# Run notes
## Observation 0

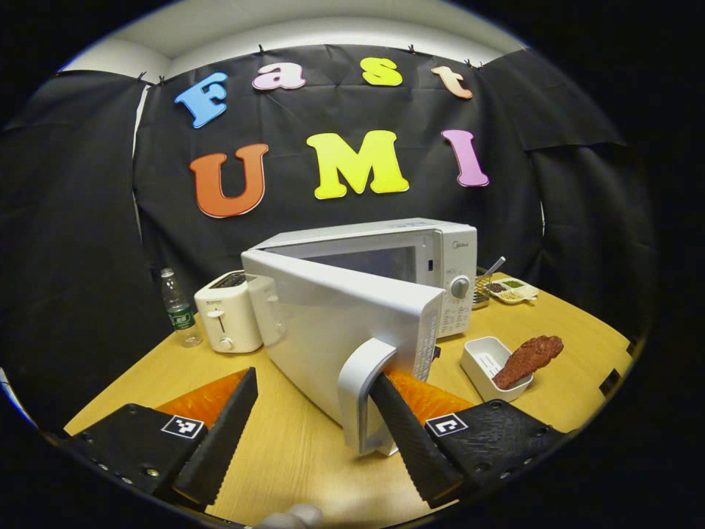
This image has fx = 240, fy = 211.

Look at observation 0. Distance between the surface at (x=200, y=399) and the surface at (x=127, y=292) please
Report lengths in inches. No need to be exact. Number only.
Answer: 33
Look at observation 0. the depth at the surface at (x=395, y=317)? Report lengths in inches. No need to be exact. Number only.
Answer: 5
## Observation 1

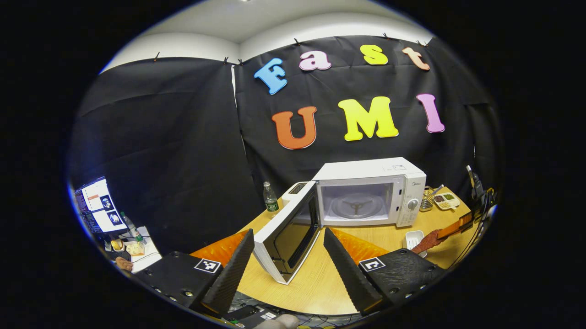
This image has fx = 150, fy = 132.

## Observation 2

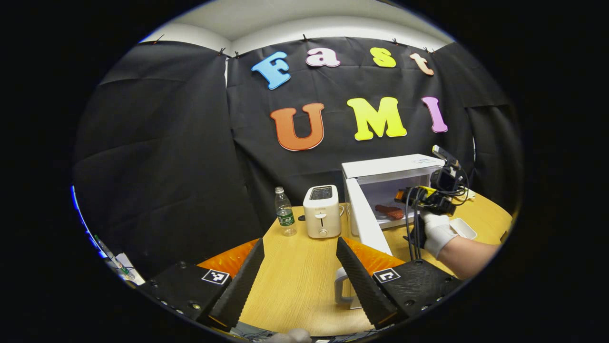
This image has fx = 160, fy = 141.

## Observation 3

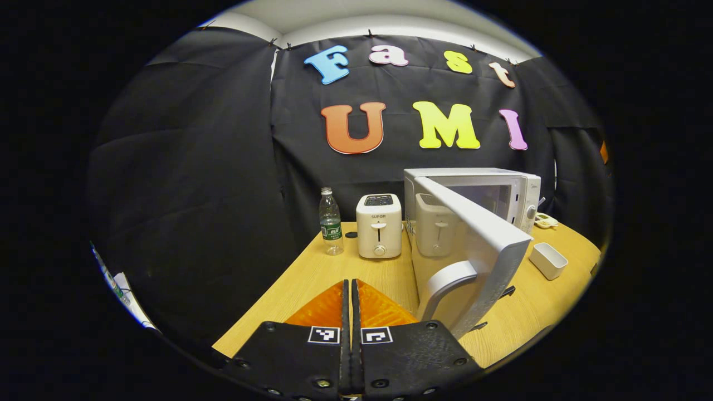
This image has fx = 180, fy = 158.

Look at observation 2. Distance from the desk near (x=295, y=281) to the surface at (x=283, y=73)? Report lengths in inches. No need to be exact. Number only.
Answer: 44
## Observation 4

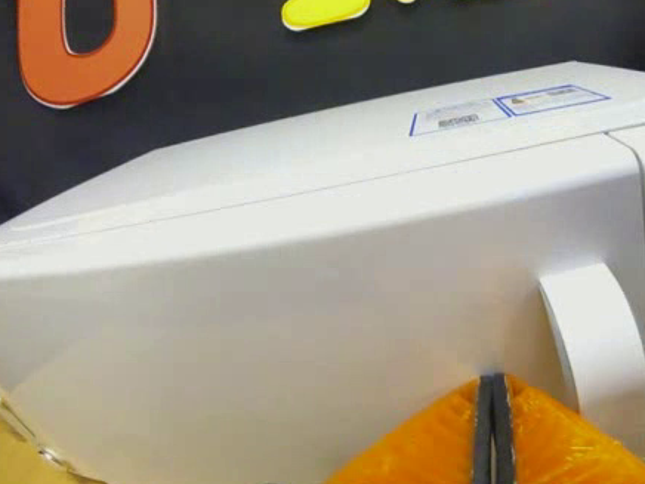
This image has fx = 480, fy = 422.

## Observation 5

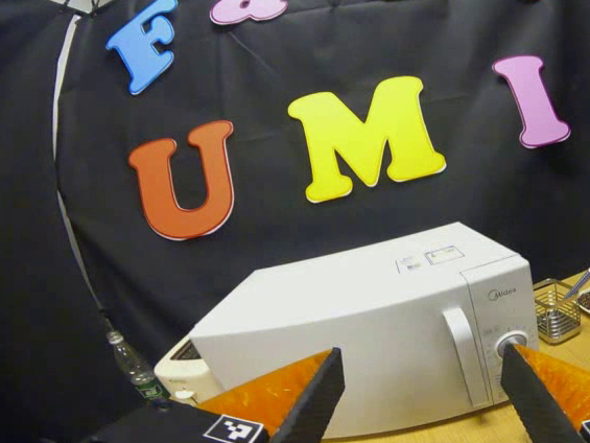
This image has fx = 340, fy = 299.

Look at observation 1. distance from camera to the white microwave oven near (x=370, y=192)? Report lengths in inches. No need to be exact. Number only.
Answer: 25
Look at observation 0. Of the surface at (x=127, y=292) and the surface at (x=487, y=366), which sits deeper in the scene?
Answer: surface at (x=127, y=292)
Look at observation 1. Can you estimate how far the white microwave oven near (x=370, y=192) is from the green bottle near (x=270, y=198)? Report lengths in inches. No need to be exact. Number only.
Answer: 19
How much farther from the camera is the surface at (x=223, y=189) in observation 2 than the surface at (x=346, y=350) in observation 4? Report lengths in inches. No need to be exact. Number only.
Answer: 23
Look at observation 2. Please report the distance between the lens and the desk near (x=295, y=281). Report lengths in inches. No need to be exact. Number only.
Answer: 12
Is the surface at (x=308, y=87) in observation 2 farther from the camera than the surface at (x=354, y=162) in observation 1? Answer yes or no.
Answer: Yes
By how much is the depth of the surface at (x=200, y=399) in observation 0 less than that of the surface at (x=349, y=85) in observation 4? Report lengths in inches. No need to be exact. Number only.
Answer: 18
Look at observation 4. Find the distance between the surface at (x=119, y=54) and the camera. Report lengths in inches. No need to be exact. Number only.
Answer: 22
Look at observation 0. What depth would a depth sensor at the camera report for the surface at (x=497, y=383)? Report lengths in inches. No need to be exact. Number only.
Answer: 10
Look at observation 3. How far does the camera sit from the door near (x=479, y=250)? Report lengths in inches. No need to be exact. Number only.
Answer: 4
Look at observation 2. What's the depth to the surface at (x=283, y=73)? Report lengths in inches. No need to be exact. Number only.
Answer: 29
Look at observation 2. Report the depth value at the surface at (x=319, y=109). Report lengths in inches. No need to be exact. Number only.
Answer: 31
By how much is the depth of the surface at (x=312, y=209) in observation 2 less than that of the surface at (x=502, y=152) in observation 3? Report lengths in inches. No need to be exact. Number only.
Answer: 9
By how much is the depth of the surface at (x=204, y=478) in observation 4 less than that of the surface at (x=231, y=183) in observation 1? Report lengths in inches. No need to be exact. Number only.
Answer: 29
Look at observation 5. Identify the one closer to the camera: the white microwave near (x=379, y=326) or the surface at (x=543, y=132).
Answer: white microwave near (x=379, y=326)
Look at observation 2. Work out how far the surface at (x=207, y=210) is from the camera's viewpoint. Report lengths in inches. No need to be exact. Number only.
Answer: 25
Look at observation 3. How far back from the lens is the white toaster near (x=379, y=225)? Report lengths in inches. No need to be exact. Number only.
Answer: 16
